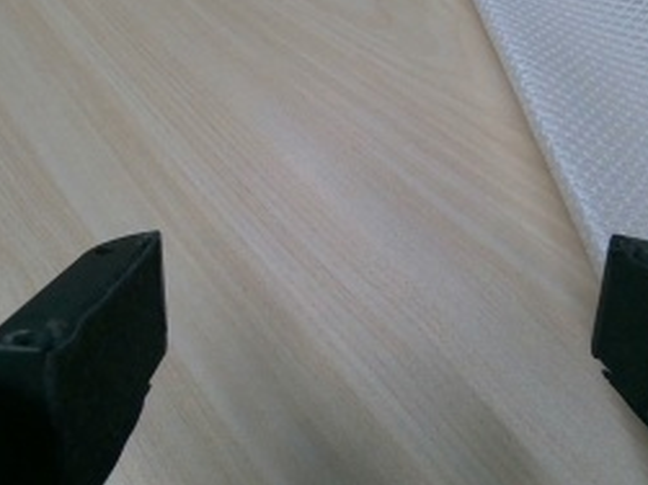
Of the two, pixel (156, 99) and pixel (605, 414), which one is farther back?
pixel (156, 99)
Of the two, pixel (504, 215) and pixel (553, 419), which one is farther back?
pixel (504, 215)
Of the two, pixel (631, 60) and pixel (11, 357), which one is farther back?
pixel (631, 60)
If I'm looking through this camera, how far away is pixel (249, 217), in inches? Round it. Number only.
6
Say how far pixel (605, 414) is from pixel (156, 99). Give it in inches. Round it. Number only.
6
